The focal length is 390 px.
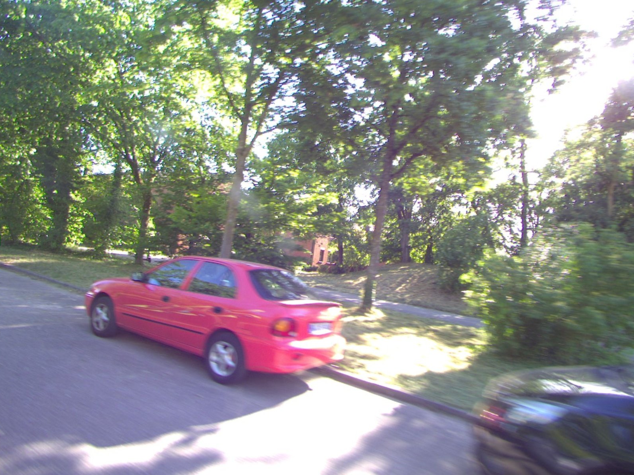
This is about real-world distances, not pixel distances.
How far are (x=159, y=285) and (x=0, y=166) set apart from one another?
1473 centimetres

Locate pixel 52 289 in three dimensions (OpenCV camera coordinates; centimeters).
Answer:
(-622, 118, 944)

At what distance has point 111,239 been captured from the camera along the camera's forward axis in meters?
18.9

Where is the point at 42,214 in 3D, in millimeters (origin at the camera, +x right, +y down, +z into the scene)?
(-12356, -972, 18183)

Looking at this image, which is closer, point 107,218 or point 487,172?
point 487,172

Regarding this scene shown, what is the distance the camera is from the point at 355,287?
848 inches

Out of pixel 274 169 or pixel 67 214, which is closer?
pixel 274 169

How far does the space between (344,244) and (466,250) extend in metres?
15.4

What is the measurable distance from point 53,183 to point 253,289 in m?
16.6

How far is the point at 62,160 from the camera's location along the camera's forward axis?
1550 cm

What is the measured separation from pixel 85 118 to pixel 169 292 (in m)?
10.6

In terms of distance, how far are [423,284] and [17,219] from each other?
1833 cm

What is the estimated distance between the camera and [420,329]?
9.81m

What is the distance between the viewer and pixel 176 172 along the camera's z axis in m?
14.2

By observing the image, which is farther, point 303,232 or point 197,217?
point 303,232

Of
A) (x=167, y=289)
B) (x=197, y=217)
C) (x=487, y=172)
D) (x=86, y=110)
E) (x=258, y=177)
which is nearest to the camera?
(x=167, y=289)

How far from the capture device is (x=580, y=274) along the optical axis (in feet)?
20.6

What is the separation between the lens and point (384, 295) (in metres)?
19.1

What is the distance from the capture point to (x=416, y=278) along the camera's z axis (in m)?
21.5

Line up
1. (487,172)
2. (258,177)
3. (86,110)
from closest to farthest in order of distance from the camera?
1. (487,172)
2. (86,110)
3. (258,177)

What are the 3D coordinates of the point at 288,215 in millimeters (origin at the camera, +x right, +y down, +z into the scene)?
(-951, -693, 13162)

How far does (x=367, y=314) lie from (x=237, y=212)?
175 inches

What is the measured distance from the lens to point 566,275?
6329 mm
